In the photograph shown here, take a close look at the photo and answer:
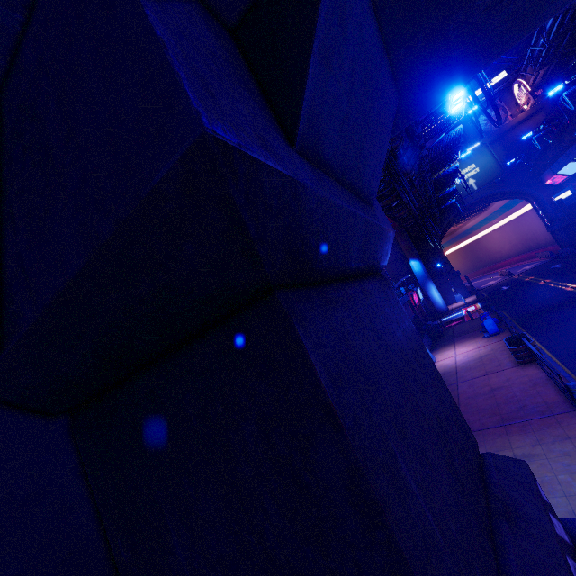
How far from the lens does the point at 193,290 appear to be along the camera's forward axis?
111 centimetres

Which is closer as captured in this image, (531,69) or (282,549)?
(282,549)

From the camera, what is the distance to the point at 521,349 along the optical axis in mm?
13281

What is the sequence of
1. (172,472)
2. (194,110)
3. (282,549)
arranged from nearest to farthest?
(194,110), (282,549), (172,472)

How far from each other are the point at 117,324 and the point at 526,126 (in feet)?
172

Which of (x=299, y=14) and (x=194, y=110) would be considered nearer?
(x=194, y=110)

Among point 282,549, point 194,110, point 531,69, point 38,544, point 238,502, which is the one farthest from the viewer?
point 531,69

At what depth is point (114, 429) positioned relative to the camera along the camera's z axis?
1.75 meters

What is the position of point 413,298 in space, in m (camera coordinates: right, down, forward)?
(13.04, 1.08, 29.92)

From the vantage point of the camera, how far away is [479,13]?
204 cm

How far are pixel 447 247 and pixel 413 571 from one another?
7983 centimetres

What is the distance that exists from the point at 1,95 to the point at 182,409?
1.60 meters

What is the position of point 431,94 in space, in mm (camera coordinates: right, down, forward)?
(1354, -1830, 2717)

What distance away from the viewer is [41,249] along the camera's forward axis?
1.16 m

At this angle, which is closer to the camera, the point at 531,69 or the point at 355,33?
the point at 355,33

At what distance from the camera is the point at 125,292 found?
3.68 ft

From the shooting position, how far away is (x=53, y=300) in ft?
3.80

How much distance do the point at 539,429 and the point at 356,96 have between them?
11479mm

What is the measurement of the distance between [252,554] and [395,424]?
34.2 inches

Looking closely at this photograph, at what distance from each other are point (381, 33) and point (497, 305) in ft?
111

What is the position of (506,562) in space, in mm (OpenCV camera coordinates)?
(1290, 1625, 1702)

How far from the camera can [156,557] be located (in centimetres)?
165

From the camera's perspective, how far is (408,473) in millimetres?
1255
